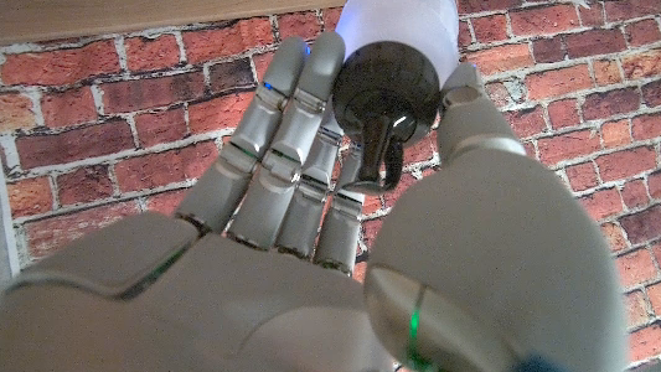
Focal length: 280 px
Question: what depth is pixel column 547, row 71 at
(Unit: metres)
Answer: 0.633

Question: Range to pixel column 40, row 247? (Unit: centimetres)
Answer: 45.3

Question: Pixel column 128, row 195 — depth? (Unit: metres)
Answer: 0.484

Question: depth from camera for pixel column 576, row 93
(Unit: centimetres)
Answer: 64.4

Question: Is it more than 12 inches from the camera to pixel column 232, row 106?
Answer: yes

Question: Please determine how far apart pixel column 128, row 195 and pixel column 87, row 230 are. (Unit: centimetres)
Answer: 8.2

